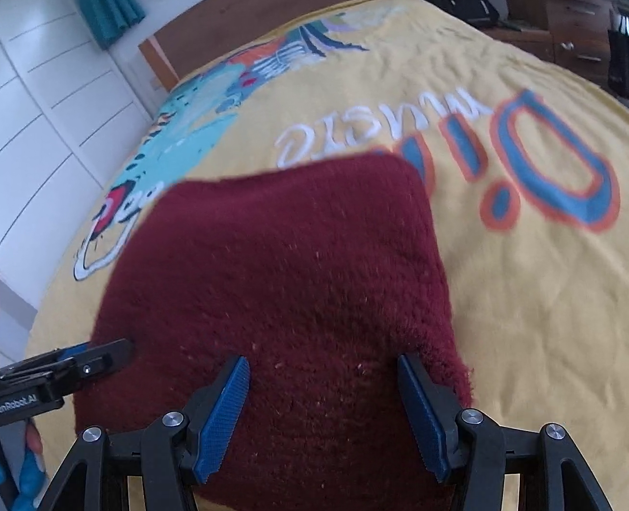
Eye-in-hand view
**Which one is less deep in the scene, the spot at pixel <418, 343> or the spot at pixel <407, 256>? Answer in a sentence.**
The spot at pixel <418, 343> sits closer.

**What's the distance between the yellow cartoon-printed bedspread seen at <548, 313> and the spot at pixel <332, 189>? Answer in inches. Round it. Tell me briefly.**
Roughly 6 in in a straight line.

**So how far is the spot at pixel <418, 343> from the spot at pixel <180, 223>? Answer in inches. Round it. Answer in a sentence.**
My estimate is 7 in.

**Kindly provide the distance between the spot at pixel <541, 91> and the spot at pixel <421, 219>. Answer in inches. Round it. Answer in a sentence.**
I'd say 14 in.

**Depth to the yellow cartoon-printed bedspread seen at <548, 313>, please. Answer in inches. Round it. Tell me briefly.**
Estimated at 5 in.

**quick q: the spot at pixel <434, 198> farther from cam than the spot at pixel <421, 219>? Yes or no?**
yes

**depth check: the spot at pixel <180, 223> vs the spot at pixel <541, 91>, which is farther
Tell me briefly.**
The spot at pixel <541, 91>, by depth.

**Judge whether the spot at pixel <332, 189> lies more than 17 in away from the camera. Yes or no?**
no

